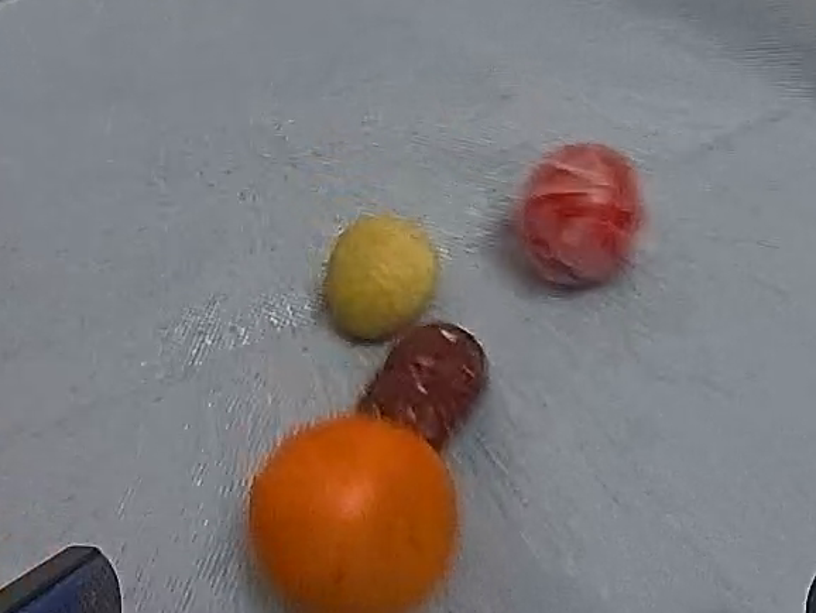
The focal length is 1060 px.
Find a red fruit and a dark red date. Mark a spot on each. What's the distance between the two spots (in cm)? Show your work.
Red fruit: at (578, 216), depth: about 22.5 cm
Dark red date: at (427, 382), depth: about 20.4 cm
Difference across the image: about 4.6 cm
Depth difference = 22.5 - 20.4 = 2.1 cm
Distance = sqrt(difference across the image^2 + depth difference^2) = sqrt(4.6^2 + 2.1^2) = 5.1 cm
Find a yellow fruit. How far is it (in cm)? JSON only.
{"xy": [380, 276], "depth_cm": 22.6}
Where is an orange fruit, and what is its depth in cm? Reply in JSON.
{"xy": [352, 523], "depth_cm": 17.0}
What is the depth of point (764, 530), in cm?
18.6
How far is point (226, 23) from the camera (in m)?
0.314
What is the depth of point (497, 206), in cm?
25.1
